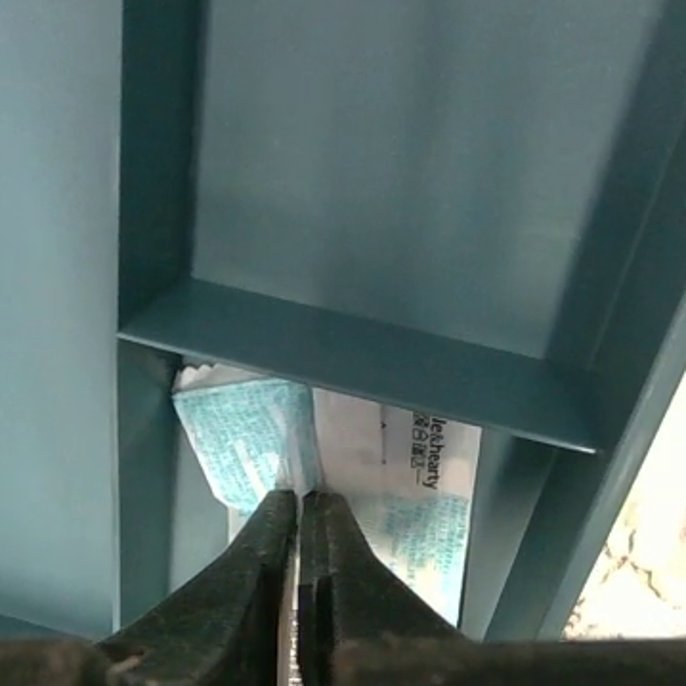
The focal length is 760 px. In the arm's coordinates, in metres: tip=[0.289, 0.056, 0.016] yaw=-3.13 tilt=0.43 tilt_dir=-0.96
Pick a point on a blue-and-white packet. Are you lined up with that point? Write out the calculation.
Blue-and-white packet: at (373, 497)
Spot straight below the gripper: (308, 496)
Error right in the picture: about 0.015 m
Error up in the picture: about 0.007 m
Picture right, in the arm's axes = (cos(yaw), sin(yaw)) = (cos(-3.13), sin(-3.13)) = (-1.000, -0.012)
Picture up, in the arm's axes = (-sin(yaw), cos(yaw)) = (0.012, -1.000)
Move = error right * picture right + error up * picture up = 0.015 * (-1.000, -0.012) + 0.007 * (0.012, -1.000) = (-0.015, -0.007) m
Goal = tip + move = (0.289, 0.056) + (-0.015, -0.007) = (0.274, 0.049) m
Distance to move = sqrt((-0.015)^2 + (-0.007)^2) = 0.017 m
Lined up (within 0.02 m)? 0.017 < 0.02, so yes
